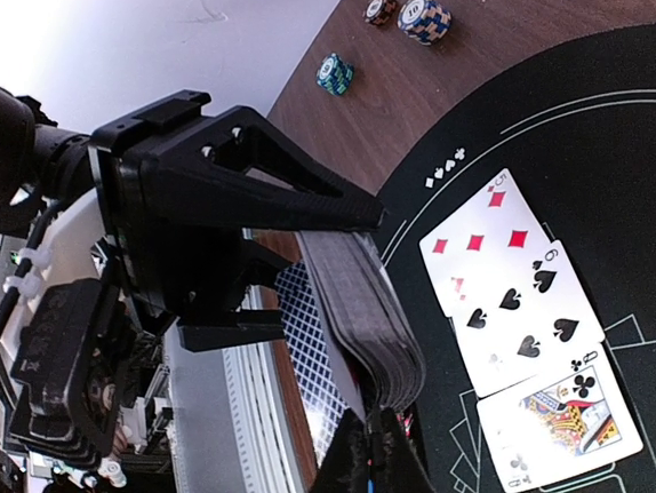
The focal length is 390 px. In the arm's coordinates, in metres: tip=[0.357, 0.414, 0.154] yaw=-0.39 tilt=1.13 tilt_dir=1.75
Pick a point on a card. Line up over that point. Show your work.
Card: pixel (559, 424)
Spot straight below the gripper: (562, 389)
Gap right in the image ≈ -0.004 m
Gap up in the image ≈ -0.019 m
Image right, in the arm's axes = (cos(yaw), sin(yaw)) = (cos(-0.39), sin(-0.39)) = (0.925, -0.380)
Image up, in the arm's axes = (-sin(yaw), cos(yaw)) = (0.380, 0.925)
Move = gap right × image right + gap up × image up = -0.004 × (0.925, -0.380) + (-0.019) × (0.380, 0.925) = (-0.011, -0.016) m
New position = tip + move = (0.357, 0.414) + (-0.011, -0.016) = (0.346, 0.398) m
Length of the move = √((-0.011)² + (-0.016)²) = 0.019 m
Already lined up (within 0.02 m)? 0.019 < 0.02, so yes
